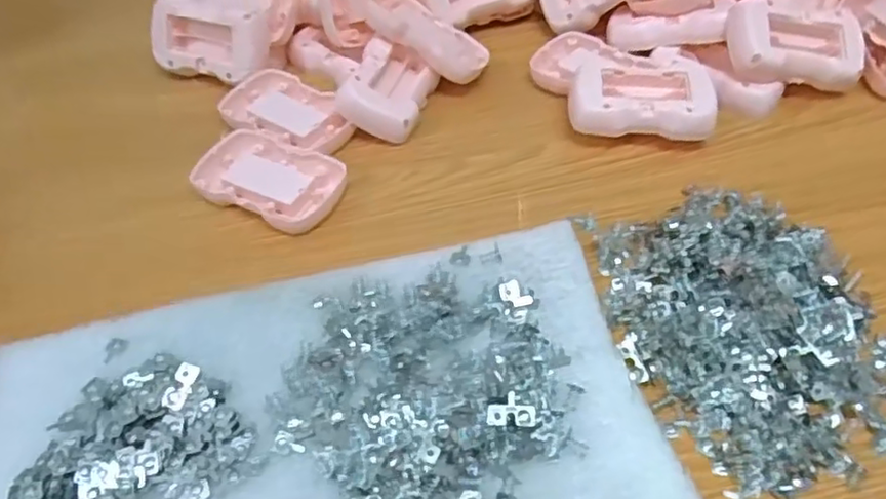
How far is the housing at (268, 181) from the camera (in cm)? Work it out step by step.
Opposite edges: (206, 152), (335, 207)
Real size ~ 8.4 cm
Apparent size = sqrt((335 - 206)**2 + (207 - 152)**2) = 140 px
Focal length ~ 680 px
Distance = focal length * real size / apparent size = 680 * 8.4 / 140 = 40.8 cm
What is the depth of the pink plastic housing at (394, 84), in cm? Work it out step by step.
Opposite edges: (409, 49), (365, 132)
Real size ~ 6.1 cm
Apparent size = sqrt((409 - 365)**2 + (132 - 49)**2) = 94 px
Distance = focal length * real size / apparent size = 680 * 6.1 / 94 = 44.1 cm
